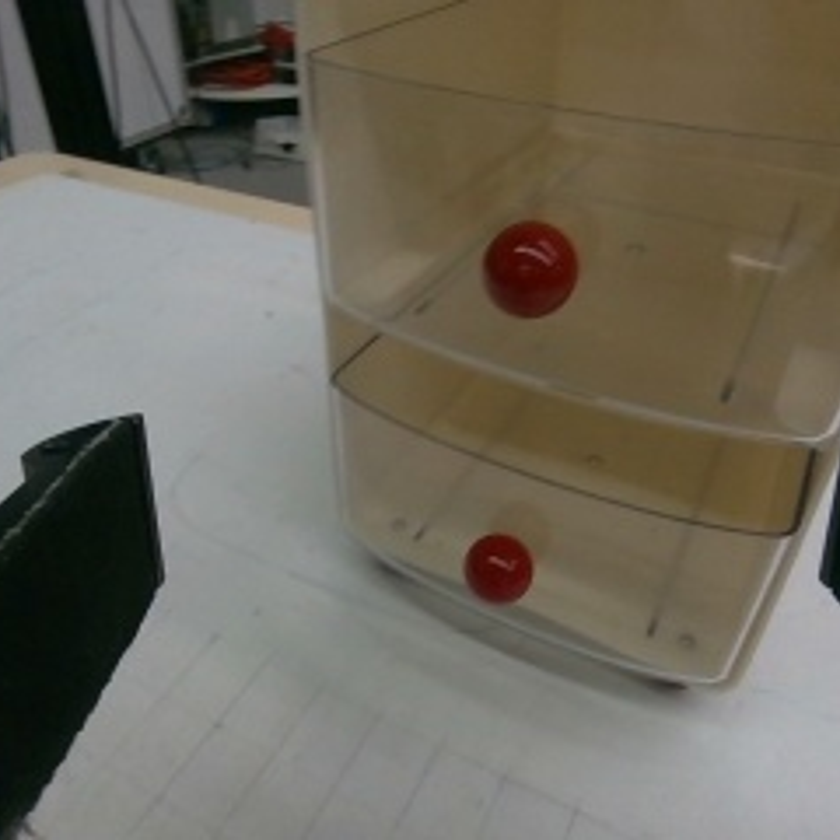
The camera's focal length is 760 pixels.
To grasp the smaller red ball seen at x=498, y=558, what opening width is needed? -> Approx. 1.5 cm.
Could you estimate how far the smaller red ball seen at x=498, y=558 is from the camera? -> Approx. 18.5 cm.
